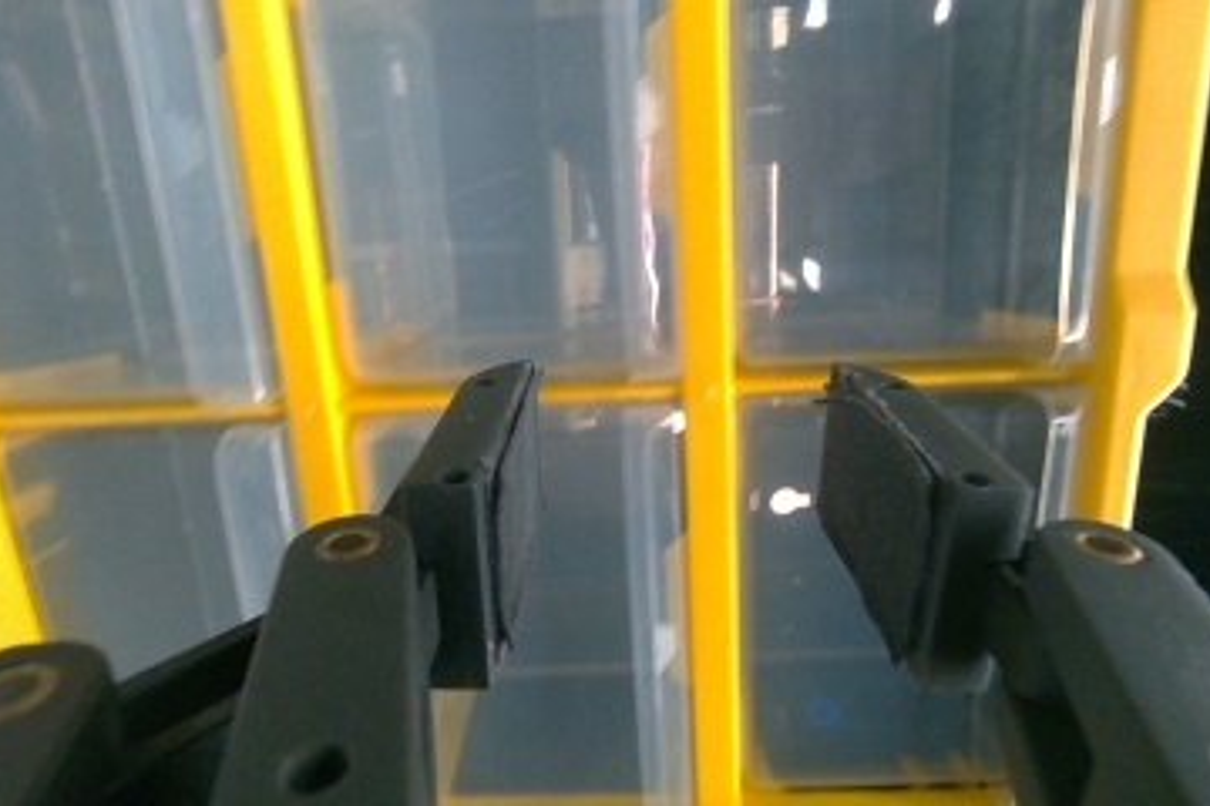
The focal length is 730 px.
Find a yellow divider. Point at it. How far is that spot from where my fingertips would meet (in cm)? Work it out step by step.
Where the fingertips would meet: pixel (681, 458), depth ≈ 11.2 cm
Yellow divider: pixel (704, 421), depth ≈ 17.3 cm
Ahead = object depth - fingertip depth = 17.3 - 11.2 = 6.1 cm
Right of the fingertips ≈ 1.0 cm
Down from the fingertips ≈ -0.4 cm
Distance = √(ahead² + right² + down²) = √(6.1² + 1.0² + (-0.4)²) = 6.2 cm
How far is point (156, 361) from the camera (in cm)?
17.3
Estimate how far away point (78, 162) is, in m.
0.16
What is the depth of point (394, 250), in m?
0.17
